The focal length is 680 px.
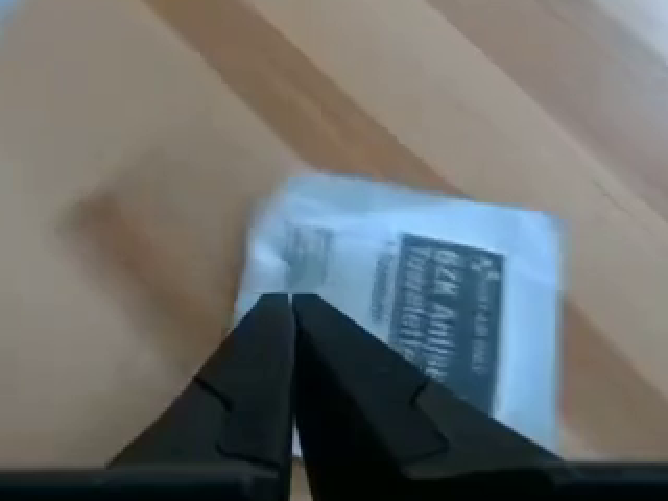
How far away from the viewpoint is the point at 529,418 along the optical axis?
0.13 m

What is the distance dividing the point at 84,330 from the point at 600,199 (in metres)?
0.10

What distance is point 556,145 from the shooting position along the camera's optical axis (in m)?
0.15

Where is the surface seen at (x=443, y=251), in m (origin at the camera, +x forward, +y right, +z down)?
(0.135, 0.020, 0.000)

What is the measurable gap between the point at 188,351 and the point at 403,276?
43 mm

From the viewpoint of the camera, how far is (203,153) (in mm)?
129

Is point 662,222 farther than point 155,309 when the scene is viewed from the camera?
Yes

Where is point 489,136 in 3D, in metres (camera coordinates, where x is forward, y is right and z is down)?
(0.143, 0.031, -0.023)

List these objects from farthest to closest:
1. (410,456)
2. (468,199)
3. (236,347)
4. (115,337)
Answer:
(468,199) → (115,337) → (236,347) → (410,456)

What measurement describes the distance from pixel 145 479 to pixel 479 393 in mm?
103

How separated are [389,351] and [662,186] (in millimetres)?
91

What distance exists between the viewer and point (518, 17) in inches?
5.91

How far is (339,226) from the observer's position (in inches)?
5.15

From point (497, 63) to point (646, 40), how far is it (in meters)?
0.04

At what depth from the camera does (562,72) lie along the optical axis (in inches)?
5.89

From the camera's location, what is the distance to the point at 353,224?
132mm

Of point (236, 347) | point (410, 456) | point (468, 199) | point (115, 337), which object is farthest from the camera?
point (468, 199)

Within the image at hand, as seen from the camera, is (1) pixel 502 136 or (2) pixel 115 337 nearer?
(2) pixel 115 337

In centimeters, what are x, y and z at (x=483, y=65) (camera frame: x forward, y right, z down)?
(14.6, 3.1, -3.9)

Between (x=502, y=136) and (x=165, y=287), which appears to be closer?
(x=165, y=287)

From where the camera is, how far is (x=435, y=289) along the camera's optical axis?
0.435 feet

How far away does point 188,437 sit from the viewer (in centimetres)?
6.2
